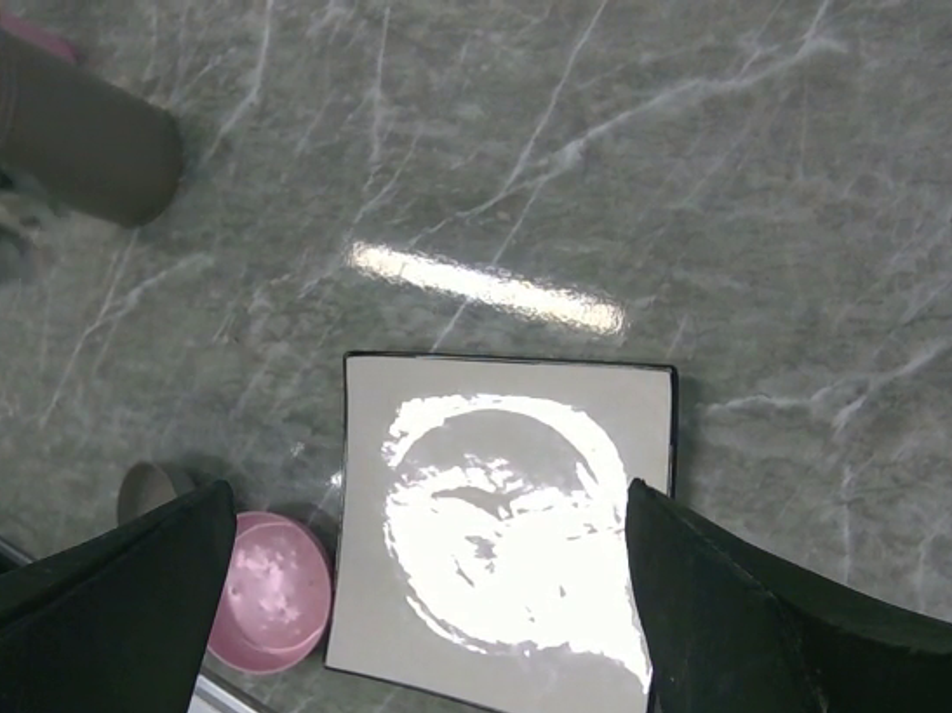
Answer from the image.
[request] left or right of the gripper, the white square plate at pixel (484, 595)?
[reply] Right.
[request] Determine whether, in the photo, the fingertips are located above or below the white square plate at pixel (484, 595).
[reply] Above.
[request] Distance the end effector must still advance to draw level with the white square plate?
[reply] Approx. 10.3 cm.
